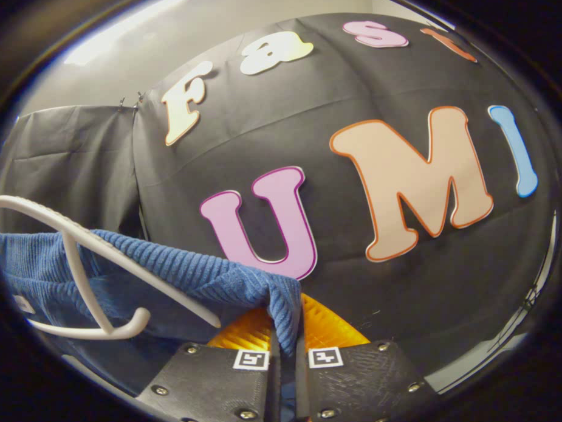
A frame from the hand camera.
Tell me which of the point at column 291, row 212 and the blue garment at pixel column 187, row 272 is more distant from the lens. the point at column 291, row 212
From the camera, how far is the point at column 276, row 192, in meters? about 0.408 m
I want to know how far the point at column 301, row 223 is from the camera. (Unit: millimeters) about 397 mm
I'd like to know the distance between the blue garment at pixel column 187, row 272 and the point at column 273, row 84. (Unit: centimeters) about 52.4 cm
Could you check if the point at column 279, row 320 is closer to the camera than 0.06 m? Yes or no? no
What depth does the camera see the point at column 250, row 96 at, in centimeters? about 43.5 cm
